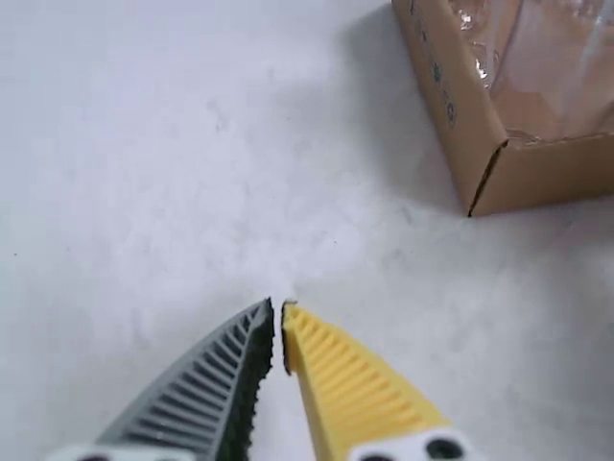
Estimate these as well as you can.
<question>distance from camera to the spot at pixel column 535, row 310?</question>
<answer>16.6 centimeters</answer>
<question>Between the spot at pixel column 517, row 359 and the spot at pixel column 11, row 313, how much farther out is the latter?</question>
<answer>3.0 centimeters</answer>
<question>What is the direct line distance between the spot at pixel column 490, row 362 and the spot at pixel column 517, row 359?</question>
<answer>1.0 centimeters</answer>
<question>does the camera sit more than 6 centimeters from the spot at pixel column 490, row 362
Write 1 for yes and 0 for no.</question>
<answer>1</answer>
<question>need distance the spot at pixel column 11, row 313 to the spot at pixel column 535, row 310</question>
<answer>21.7 centimeters</answer>
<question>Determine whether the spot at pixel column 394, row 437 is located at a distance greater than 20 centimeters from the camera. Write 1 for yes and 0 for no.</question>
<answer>0</answer>
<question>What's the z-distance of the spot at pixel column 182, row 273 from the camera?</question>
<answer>18.8 centimeters</answer>
